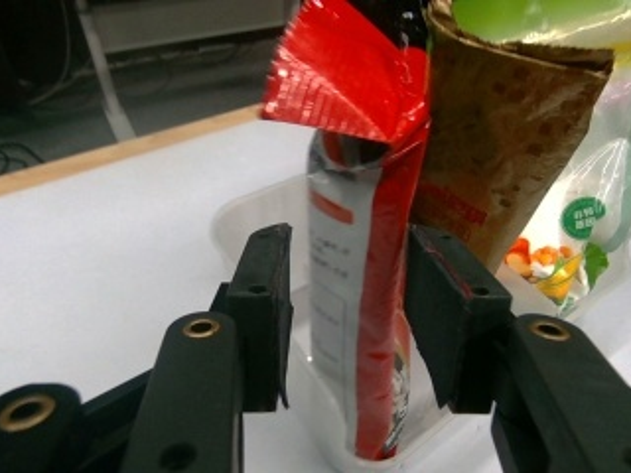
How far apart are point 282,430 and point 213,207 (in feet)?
0.624

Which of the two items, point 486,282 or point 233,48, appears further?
point 233,48

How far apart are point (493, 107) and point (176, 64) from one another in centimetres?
202.2

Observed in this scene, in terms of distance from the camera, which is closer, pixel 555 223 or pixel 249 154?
pixel 555 223

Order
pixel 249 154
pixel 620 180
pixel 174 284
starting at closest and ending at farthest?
pixel 620 180
pixel 174 284
pixel 249 154

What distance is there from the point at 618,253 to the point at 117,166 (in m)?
0.396

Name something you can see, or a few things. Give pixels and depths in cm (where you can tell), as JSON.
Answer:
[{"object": "clear plastic tray", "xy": [245, 211]}, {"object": "brown paper pouch", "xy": [507, 148], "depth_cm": 18.9}, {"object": "green-and-white bag", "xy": [618, 186], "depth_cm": 25.1}]

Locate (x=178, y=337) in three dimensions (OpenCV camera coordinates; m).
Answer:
(-0.022, 0.016, 0.067)

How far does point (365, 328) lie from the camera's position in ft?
0.435

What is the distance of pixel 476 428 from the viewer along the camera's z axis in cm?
24.4

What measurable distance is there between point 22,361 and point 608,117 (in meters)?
0.375

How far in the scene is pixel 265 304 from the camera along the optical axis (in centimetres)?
7.4

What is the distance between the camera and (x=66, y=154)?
143.3 cm

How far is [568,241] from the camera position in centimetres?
25.5

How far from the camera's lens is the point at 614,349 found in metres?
0.286

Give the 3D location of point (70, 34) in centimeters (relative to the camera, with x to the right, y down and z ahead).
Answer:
(-93.3, -76.8, 158.7)

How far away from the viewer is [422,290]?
0.310ft

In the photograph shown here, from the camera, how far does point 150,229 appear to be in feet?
1.101
